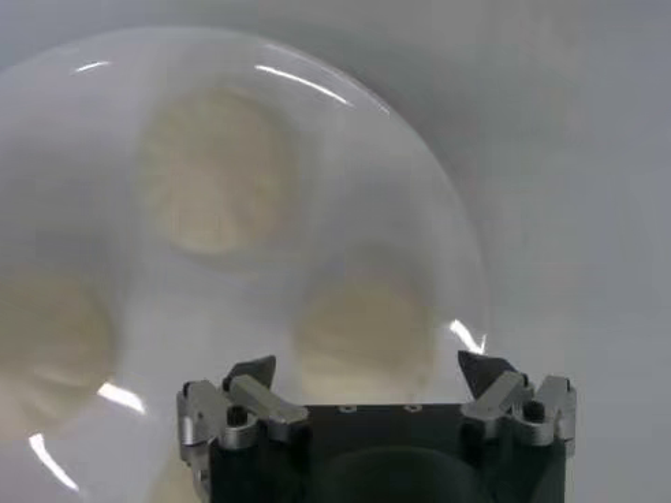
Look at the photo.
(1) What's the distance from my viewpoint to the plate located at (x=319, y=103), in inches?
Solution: I'd say 9.6 in.
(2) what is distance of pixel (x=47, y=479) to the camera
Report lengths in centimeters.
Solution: That's 23.6 cm.
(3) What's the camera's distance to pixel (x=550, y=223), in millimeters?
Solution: Close to 293 mm.
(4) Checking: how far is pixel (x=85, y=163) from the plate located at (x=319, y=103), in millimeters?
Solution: They're about 123 mm apart.
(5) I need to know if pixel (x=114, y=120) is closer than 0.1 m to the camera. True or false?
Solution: false
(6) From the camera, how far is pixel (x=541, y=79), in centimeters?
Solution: It's roughly 29.0 cm from the lens.
